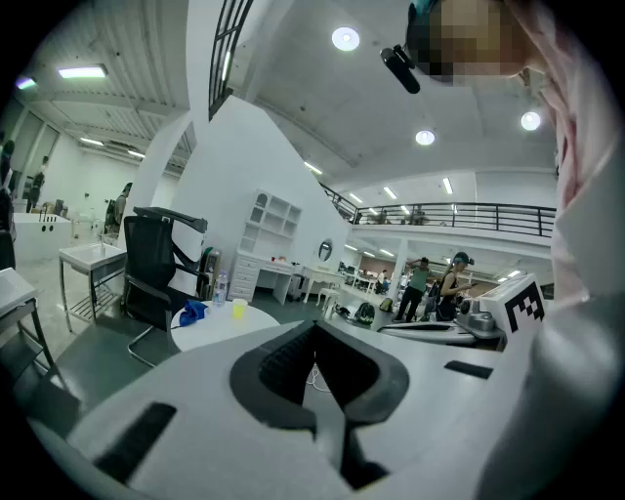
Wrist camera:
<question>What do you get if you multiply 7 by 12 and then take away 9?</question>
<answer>You get 75, because 7 times 12 is 84 and 84 minus 9 is 75.</answer>
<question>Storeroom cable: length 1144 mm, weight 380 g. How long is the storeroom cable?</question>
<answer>The storeroom cable is 1144 mm long.</answer>
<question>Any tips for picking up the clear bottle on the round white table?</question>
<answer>Grip it gently and keep it upright.</answer>
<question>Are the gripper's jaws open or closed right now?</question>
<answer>The gripper is open, with a gap between its dark jaws.</answer>
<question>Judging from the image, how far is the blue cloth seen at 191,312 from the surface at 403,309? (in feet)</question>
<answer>~12.7 feet</answer>
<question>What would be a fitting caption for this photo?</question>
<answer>Gripper's view of a bright, busy workshop</answer>
